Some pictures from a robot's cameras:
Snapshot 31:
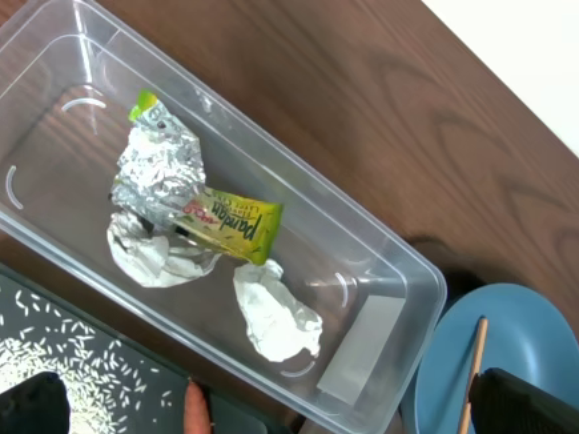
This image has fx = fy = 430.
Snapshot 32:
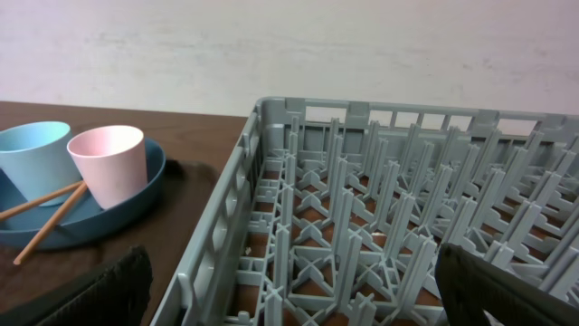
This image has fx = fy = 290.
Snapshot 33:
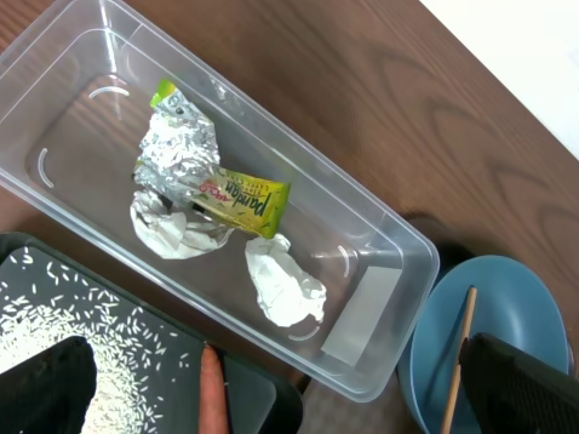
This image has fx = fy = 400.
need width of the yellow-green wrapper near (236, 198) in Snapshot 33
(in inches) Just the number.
2.7
